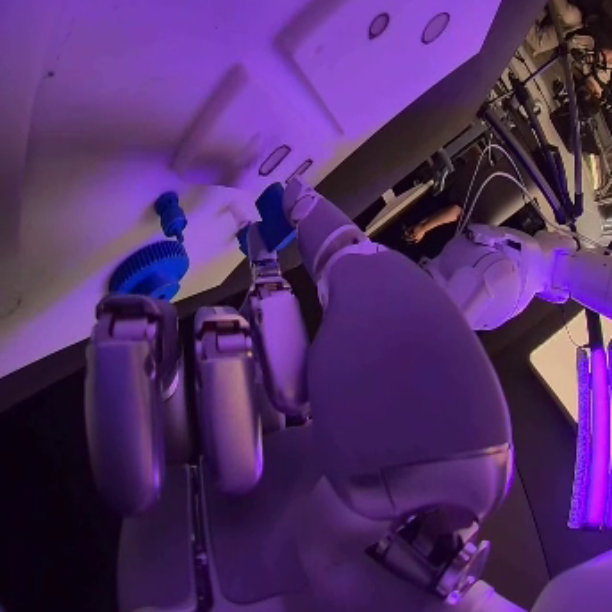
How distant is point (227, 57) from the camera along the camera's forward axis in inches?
2.55

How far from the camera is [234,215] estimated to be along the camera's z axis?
16.6 centimetres

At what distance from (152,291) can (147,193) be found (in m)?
0.061

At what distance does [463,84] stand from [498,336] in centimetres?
290.3

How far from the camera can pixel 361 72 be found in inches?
4.06

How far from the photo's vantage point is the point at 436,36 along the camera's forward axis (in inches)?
3.74

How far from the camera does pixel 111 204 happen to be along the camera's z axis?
84 mm

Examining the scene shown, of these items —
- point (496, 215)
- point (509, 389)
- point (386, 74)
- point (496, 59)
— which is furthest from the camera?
point (509, 389)

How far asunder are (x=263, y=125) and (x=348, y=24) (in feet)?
0.180

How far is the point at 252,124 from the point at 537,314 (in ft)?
10.436

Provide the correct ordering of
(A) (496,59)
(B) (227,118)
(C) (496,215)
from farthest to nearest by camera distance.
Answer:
(C) (496,215) > (A) (496,59) > (B) (227,118)

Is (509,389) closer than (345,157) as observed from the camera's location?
No

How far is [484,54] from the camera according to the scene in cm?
15.9

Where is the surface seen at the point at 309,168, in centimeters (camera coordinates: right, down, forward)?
(0.2, -8.7, 17.7)

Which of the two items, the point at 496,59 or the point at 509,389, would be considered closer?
the point at 496,59

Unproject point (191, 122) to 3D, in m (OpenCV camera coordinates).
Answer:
(-0.048, -0.059, 0.081)

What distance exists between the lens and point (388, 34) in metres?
0.083

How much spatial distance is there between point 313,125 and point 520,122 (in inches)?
33.49

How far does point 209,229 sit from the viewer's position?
17.5 centimetres

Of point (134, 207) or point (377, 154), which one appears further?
point (377, 154)

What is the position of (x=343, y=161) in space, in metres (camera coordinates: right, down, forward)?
(0.037, -0.116, 0.222)

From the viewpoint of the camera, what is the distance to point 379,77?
11.5cm

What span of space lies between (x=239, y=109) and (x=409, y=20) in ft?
0.301
